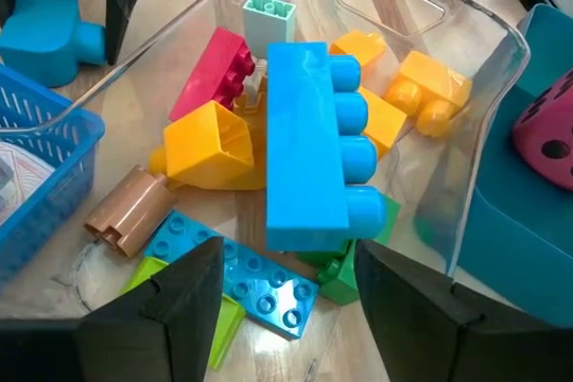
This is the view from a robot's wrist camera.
When the long blue brick at [325, 211] is pulled away from the red die at [556, 126], which side of the long blue brick at [325, 211] goes first, left or right? Left.
To extend this photo's scene beyond the red die at [556, 126], continuing away from the gripper, should I add canvas on the left or right edge? Right.
In standard image coordinates, where y grows downward, which of the long blue brick at [325, 211] or the red die at [556, 126] has the smaller y value? The red die.
Suppose the camera faces due south. Is the long blue brick at [325, 211] on the west or east side of the green brick at [232, 313]? West.
A sideways reach starts at the yellow brick at [362, 46] and ends at the green brick at [232, 313]. Which image direction is that, left or right? Left.
Measuring distance in pixels from the image's bottom edge, which of the long blue brick at [325, 211] or the green brick at [232, 313] is closer? The green brick.
